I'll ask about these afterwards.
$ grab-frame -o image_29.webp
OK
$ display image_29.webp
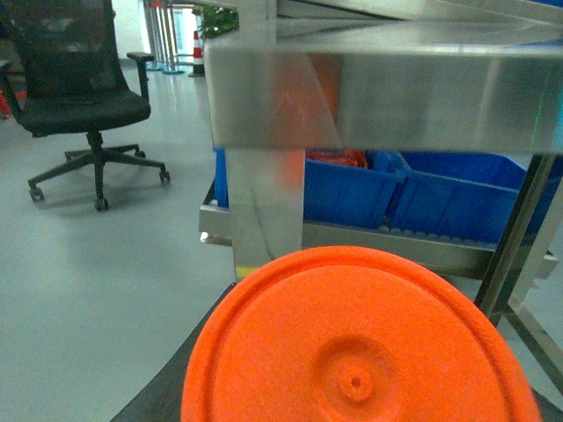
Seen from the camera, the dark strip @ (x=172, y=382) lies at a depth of seven centimetres.
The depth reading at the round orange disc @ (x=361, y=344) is seven centimetres.
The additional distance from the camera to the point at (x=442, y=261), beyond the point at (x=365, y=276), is eighty-nine centimetres.
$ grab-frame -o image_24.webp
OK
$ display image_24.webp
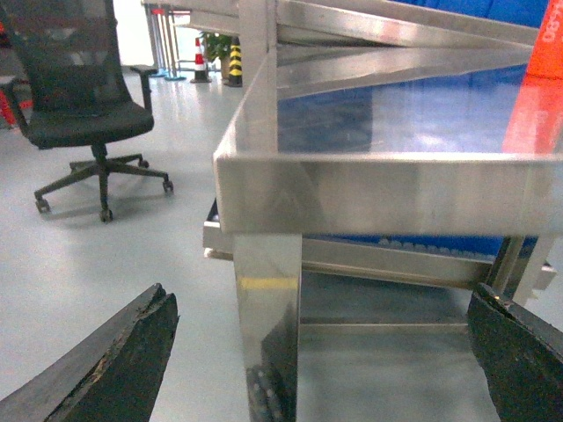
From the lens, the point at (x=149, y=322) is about eight centimetres away.
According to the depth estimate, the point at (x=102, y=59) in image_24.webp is one hundred seventy-three centimetres from the camera.
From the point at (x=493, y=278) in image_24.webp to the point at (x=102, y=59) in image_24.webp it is one hundred ninety-one centimetres.
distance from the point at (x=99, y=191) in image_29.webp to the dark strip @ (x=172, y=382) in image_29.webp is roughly one hundred seventy-five centimetres
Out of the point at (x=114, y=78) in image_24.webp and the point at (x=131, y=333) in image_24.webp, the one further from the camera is the point at (x=114, y=78) in image_24.webp.
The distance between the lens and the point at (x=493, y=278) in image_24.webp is ninety-three centimetres.
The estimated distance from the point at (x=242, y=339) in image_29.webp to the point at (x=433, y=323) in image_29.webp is four centimetres.
